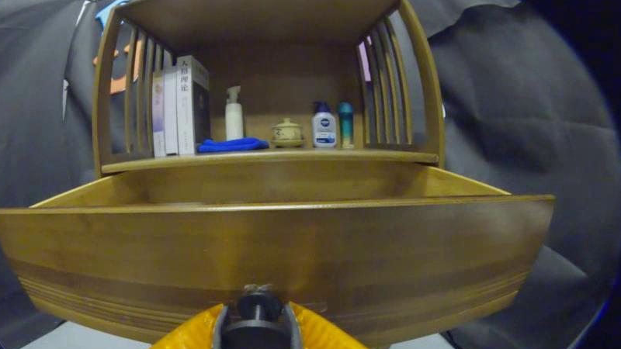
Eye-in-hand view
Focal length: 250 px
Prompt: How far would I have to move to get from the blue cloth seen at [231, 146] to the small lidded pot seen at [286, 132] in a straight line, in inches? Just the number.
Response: 5.7

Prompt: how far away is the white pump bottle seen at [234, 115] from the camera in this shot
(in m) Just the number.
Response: 0.602

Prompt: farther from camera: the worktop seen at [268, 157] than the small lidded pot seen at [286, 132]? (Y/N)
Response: N

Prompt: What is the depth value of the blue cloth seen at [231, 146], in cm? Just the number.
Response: 51.4

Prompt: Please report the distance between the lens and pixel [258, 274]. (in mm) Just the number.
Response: 130

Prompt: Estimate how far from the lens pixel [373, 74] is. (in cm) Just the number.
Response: 56.3

